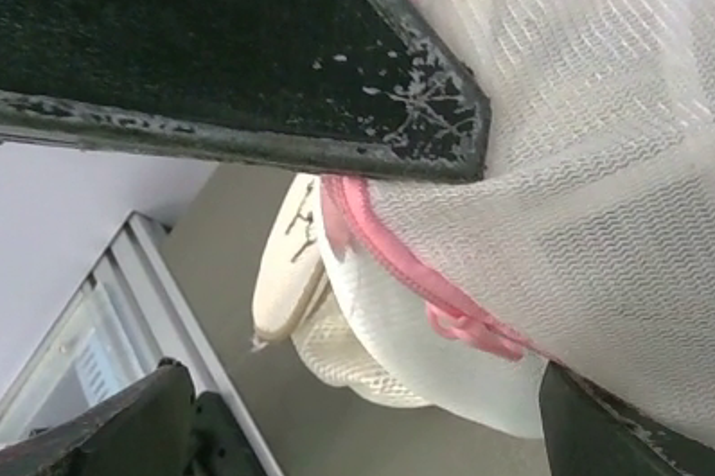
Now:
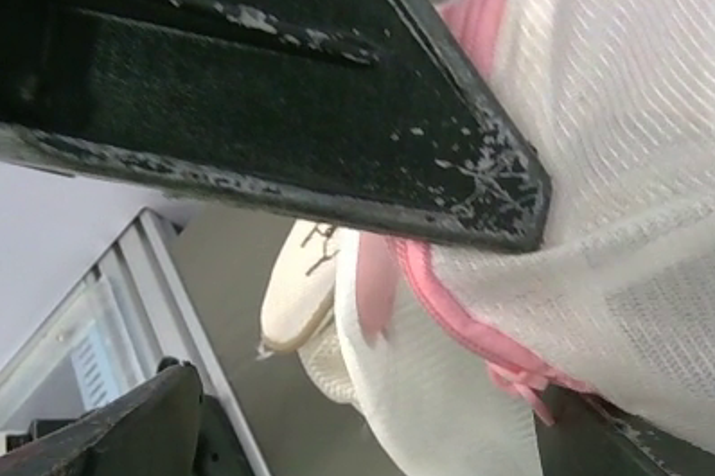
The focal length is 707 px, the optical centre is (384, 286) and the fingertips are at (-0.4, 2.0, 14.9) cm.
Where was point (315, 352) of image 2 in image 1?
[307, 339]
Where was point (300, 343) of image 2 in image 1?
[291, 330]
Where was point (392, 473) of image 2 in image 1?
[395, 452]
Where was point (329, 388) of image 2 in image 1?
[324, 373]
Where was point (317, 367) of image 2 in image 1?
[310, 353]
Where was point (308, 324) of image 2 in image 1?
[295, 309]
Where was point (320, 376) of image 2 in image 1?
[314, 361]
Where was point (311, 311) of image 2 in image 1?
[297, 297]
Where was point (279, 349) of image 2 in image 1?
[272, 338]
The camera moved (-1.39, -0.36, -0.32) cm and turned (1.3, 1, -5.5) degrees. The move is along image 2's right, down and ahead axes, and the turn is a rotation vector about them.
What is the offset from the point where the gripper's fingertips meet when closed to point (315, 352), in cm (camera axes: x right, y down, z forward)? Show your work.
In image 1: (307, 339)
Lens distortion: small
Corrected for the turn = (307, 339) rotated by (-1.3, -1, 5.5) degrees = (289, 347)
Disparity in x = 289 − 315 = -26 px
Pixels from centre = 289 − 384 = -95 px
Depth = (focal length × move right − pixels from centre × move ahead) ÷ disparity = (707 × (-1.39) − (-95) × (-0.32)) ÷ (-26) = (-982.73 − 30.4) ÷ (-26) = -1013.13 ÷ (-26) = 39.0 cm
Right of the camera = (x − centre x) × depth ÷ focal length = (315 − 384) × 39.0 ÷ 707 = -3.8 cm
Down from the camera = (y − centre y) × depth ÷ focal length = (352 − 286) × 39.0 ÷ 707 = 3.6 cm
From the fingertips = (right, down, depth) − fingertips = (-3.8, 3.6, 39.0) − (-0.4, 2.0, 14.9) = (-3.4, 1.6, 24.1) cm
Between the fingers? no
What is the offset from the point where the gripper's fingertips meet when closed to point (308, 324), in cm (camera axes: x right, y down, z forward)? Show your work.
In image 1: (295, 309)
Lens distortion: small
Corrected for the turn = (295, 309) rotated by (-1.3, -1, 5.5) degrees = (280, 316)
Disparity in x = 280 − 308 = -28 px
Pixels from centre = 280 − 384 = -104 px
Depth = (focal length × move right − pixels from centre × move ahead) ÷ disparity = (707 × (-1.39) − (-104) × (-0.32)) ÷ (-28) = (-982.73 − 33.28) ÷ (-28) = -1016.01 ÷ (-28) = 36.3 cm
Right of the camera = (x − centre x) × depth ÷ focal length = (308 − 384) × 36.3 ÷ 707 = -3.9 cm
Down from the camera = (y − centre y) × depth ÷ focal length = (324 − 286) × 36.3 ÷ 707 = 2.0 cm
From the fingertips = (right, down, depth) − fingertips = (-3.9, 2.0, 36.3) − (-0.4, 2.0, 14.9) = (-3.5, 0.0, 21.4) cm
Between the fingers? no
